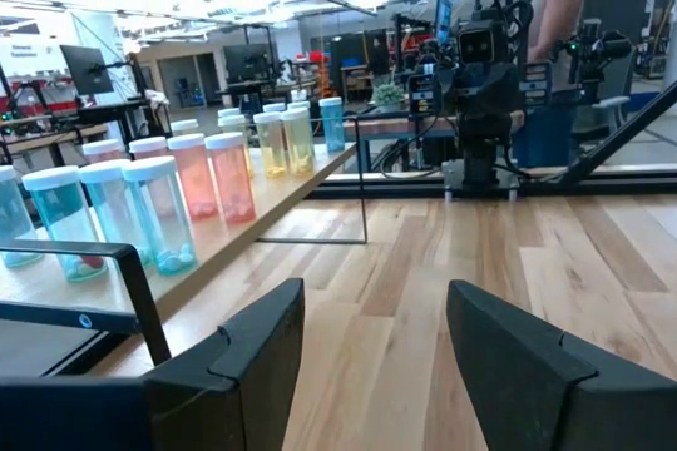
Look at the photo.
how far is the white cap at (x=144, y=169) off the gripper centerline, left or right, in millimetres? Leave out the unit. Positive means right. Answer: -113
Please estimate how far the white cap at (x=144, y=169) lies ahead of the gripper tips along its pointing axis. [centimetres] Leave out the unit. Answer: 11
